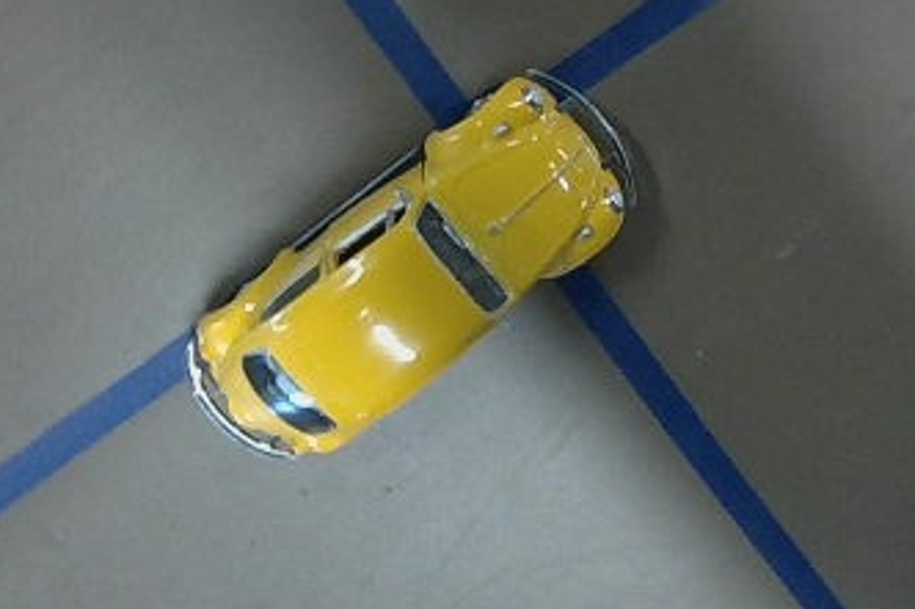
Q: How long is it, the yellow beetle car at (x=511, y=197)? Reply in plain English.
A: End to end, the yellow beetle car at (x=511, y=197) spans about 4.9 in.
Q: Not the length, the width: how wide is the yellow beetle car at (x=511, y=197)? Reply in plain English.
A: The span of the yellow beetle car at (x=511, y=197) from edge to edge is 1.8 in.
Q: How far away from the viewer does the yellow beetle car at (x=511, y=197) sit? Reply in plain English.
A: Measured from the camera, the yellow beetle car at (x=511, y=197) is 11.8 in away.
